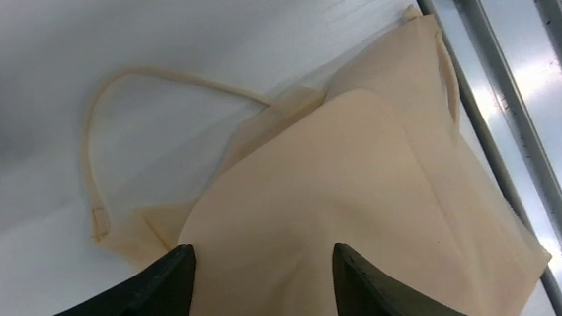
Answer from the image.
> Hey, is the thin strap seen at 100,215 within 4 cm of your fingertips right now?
No
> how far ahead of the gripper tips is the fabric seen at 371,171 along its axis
Around 0.033 m
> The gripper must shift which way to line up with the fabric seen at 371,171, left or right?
Right
